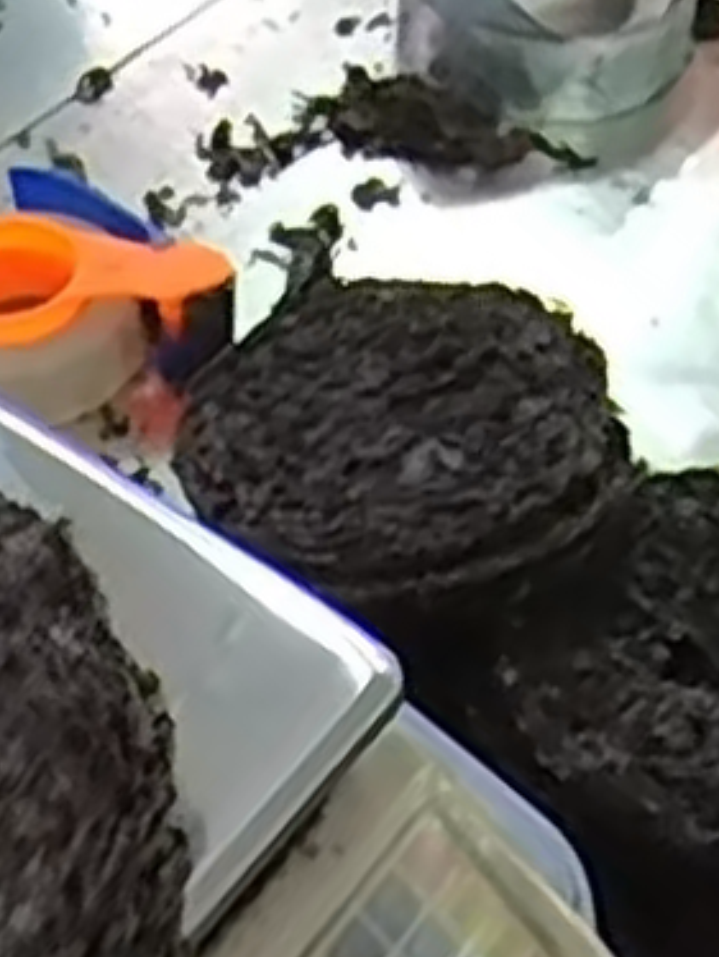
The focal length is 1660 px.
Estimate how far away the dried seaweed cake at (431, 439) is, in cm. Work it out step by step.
Endpoints: (171, 451), (633, 451)
Physical size ≈ 21.6 cm
Size in the image = 633 - 171 = 462 px
Depth = focal length × physical size / size in the image = 1660 × 21.6 / 462 = 77.6 cm
